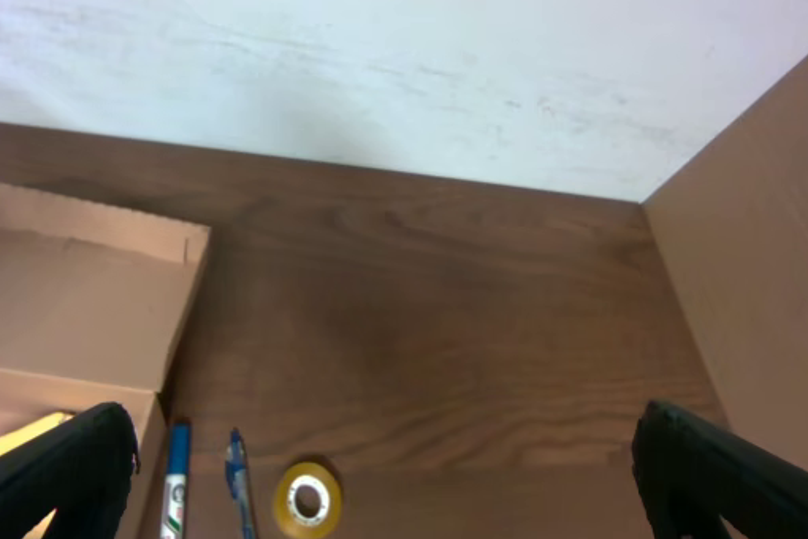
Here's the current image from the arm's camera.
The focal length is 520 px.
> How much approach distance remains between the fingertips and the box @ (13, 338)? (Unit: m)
0.224 m
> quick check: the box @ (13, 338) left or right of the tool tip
left
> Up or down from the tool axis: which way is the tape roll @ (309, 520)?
down
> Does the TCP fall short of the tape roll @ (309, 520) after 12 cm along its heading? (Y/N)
Y
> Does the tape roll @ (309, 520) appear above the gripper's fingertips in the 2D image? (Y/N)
N
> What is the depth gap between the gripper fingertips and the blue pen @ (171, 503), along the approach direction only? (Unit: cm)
20.4 cm
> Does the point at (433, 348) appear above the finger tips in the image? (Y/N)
Y
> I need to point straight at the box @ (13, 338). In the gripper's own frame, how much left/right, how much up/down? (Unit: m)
0.256 m to the left, 0.128 m down
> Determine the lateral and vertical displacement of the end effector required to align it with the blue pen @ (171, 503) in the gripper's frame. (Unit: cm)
16.1 cm to the left, 26.3 cm down
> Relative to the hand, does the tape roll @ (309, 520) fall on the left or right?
left
